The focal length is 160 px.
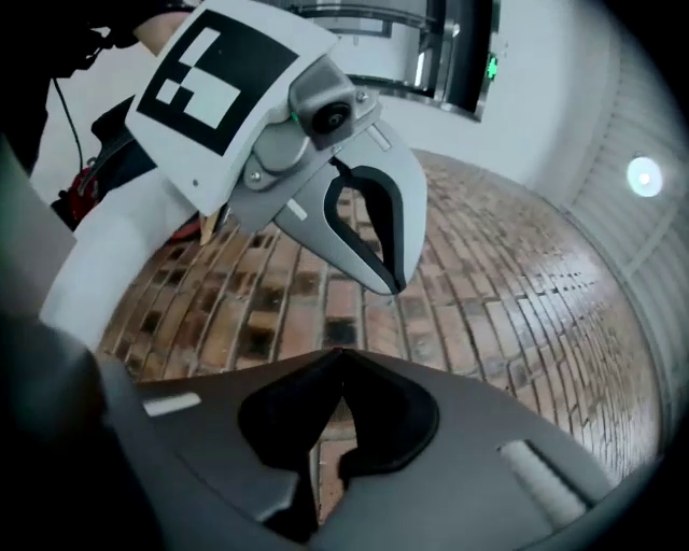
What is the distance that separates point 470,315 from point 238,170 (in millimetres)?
352

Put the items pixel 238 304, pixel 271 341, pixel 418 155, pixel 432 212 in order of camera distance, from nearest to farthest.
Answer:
pixel 271 341
pixel 238 304
pixel 432 212
pixel 418 155

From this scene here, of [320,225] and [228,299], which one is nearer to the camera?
[320,225]

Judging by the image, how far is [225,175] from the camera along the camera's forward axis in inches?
2.55

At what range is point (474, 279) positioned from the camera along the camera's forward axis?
0.289m

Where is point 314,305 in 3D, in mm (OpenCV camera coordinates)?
(-45, 50, 244)

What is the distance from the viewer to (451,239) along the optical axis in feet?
1.223

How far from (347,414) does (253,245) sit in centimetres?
34.5

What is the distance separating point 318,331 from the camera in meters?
0.217

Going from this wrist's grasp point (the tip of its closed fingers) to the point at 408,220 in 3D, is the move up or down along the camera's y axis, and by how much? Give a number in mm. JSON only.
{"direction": "up", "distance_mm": 92}

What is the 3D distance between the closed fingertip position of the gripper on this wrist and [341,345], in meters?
0.110

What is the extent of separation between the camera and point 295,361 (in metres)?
0.069

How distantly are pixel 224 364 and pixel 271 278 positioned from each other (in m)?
0.155

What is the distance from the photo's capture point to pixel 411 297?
26.0 cm

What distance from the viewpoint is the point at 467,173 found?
0.952 meters

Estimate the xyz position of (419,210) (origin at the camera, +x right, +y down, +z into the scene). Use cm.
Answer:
(5.7, -4.7, 11.2)

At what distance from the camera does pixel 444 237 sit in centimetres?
37.7

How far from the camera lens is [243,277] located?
10.68 inches

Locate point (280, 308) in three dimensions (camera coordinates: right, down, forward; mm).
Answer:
(-97, 54, 237)

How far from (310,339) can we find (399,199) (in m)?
0.195

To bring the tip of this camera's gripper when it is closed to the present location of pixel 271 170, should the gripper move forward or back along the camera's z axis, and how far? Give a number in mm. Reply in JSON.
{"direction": "back", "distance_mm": 21}

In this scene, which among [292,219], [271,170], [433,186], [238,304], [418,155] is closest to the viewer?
[271,170]

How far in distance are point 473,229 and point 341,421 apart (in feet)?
1.856

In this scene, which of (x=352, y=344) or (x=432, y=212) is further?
(x=432, y=212)

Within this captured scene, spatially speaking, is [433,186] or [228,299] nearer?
[228,299]

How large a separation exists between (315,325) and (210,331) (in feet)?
0.547

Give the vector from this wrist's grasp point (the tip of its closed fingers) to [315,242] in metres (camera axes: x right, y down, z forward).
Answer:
(-0.014, -0.075, 0.010)
